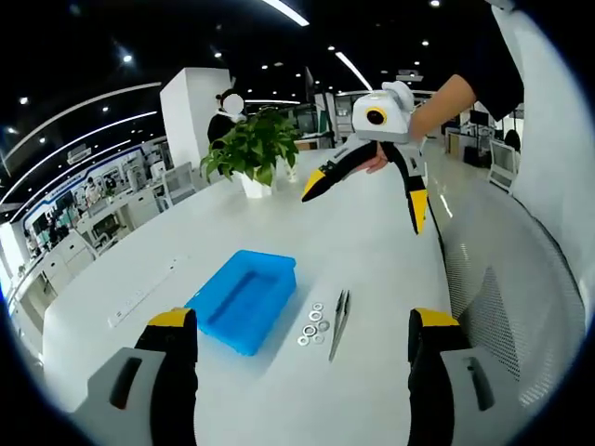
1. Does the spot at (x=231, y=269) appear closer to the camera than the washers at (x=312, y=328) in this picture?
no
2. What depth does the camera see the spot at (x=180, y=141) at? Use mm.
approximately 2795 millimetres
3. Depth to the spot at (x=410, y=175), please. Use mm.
approximately 201 millimetres
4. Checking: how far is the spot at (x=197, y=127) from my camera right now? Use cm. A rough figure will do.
approximately 260 centimetres
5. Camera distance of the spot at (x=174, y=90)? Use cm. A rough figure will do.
approximately 232 centimetres
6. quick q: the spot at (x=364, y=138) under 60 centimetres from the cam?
yes
